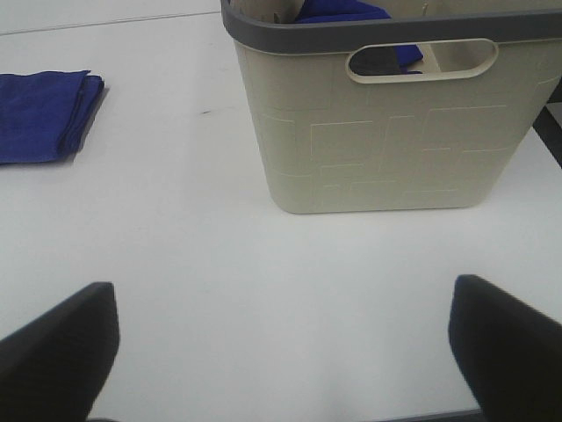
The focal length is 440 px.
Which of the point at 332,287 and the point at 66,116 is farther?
the point at 66,116

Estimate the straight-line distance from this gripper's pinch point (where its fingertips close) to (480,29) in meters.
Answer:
0.22

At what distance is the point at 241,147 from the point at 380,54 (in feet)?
0.66

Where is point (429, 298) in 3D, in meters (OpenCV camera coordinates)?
(0.125, 0.086, 0.372)

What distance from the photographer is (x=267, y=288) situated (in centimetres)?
38.5

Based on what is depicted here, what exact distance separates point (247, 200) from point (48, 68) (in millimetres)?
373

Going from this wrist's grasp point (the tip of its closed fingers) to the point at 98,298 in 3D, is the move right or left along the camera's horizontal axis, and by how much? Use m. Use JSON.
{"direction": "left", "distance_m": 0.044}

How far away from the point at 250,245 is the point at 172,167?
5.40 inches

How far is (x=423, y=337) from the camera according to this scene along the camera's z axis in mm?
352

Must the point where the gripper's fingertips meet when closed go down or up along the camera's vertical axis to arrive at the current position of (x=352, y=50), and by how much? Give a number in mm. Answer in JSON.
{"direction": "up", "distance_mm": 119}

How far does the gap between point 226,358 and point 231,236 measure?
0.374 ft

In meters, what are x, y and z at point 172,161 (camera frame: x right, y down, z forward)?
(-0.120, -0.038, 0.487)

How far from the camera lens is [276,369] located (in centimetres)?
34.2

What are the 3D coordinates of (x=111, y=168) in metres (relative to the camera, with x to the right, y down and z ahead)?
(-0.187, -0.030, 0.485)

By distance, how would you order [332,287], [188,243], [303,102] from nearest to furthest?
[303,102] → [332,287] → [188,243]

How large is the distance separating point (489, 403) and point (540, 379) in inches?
0.91

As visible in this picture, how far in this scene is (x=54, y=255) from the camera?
0.42 meters

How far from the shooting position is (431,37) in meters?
0.26

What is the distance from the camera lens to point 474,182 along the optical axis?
1.270ft

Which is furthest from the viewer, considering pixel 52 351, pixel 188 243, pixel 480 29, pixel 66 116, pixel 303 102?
pixel 66 116

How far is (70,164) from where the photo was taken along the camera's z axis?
49.2cm

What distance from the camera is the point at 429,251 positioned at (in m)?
0.40

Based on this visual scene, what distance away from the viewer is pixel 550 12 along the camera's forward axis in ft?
0.82

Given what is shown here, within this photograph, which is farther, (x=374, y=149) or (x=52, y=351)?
(x=374, y=149)

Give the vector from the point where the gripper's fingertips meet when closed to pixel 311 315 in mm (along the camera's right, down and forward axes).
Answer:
(25, 68, 248)

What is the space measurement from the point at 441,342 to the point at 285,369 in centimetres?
12.4

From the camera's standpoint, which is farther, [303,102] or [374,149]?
[374,149]
